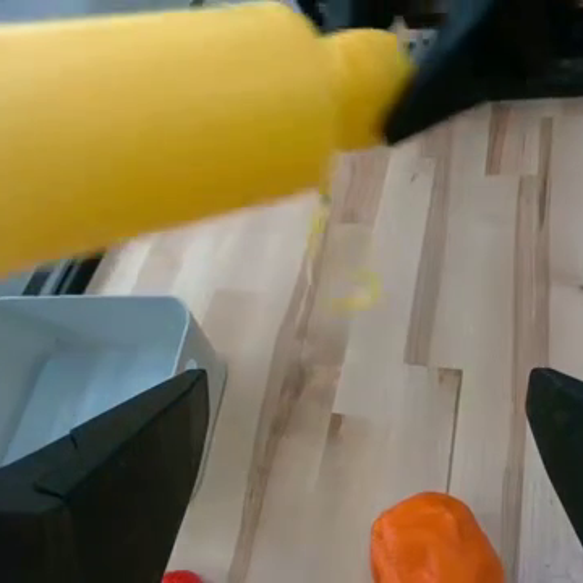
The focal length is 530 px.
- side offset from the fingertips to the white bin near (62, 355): Left: 24.4cm.
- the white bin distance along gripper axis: 32.1cm.
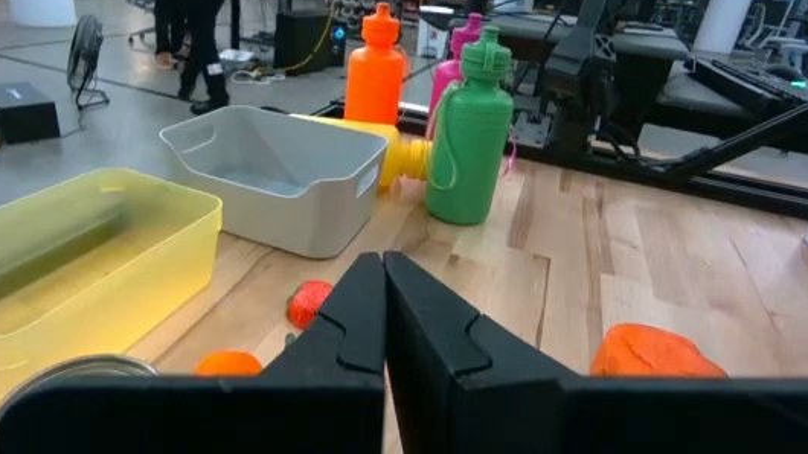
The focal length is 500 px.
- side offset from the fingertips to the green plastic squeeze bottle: Right: 11.8cm.
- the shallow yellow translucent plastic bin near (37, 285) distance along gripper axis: 21.7cm.
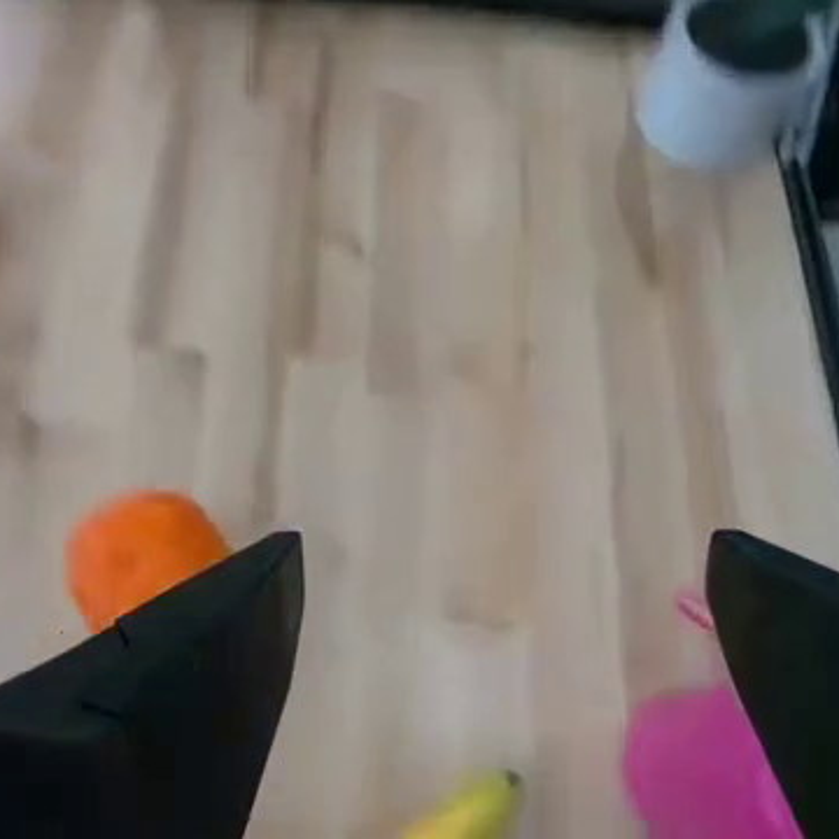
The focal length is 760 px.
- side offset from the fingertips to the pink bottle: Right: 10.7cm.
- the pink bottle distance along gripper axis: 16.7cm.
